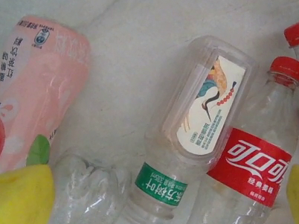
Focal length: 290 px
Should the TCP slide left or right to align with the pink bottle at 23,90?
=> Left.
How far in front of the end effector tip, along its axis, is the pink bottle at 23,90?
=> 4.0 in.
